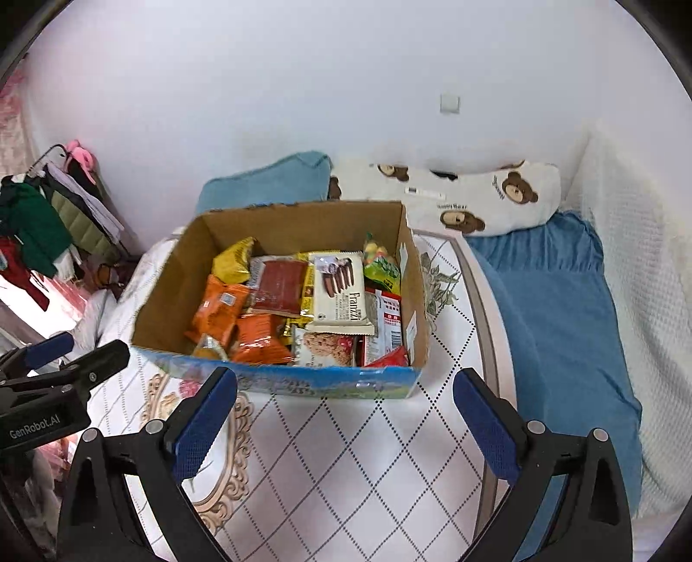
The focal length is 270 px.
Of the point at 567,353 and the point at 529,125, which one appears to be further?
the point at 529,125

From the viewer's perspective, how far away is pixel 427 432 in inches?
10.87

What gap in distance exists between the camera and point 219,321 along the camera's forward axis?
0.35 metres

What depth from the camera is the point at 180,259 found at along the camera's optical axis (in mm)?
350

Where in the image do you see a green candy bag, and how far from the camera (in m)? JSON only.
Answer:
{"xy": [383, 268], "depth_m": 0.366}

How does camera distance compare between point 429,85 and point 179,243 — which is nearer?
point 179,243

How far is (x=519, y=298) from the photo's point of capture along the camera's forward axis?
2.386 ft

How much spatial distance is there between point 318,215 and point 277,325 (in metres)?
0.17

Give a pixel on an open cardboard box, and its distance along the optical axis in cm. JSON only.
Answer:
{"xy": [182, 277], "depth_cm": 35.4}

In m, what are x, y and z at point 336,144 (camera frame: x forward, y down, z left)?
(1.038, -0.643, 0.041)

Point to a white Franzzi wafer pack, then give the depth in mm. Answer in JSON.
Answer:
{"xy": [342, 294], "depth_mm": 325}

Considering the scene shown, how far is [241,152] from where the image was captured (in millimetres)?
1092

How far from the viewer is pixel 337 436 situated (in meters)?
0.28

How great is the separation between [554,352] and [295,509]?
0.76 meters

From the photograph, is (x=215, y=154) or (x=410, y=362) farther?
(x=215, y=154)

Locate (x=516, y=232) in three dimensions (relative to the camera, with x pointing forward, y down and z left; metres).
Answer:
(0.878, -0.235, -0.669)

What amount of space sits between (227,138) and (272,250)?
0.98m

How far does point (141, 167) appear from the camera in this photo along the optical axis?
43.95 inches

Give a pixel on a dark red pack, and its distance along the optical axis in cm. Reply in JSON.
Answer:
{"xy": [279, 285], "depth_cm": 35.7}

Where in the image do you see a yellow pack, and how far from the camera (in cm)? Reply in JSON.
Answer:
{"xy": [234, 260], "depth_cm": 38.1}

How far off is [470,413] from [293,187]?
1.12 metres

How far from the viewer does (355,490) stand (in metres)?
0.25

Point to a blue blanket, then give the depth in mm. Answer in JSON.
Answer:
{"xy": [549, 311], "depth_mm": 667}
